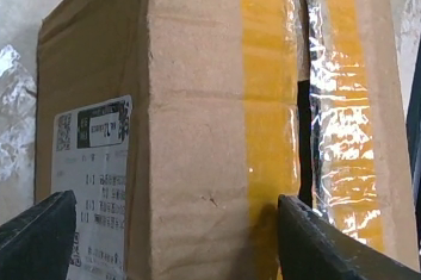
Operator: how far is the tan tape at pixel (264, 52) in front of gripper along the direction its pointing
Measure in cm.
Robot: 3.7
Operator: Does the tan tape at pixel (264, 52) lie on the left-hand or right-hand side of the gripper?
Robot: right
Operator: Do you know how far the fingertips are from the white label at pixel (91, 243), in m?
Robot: 0.040
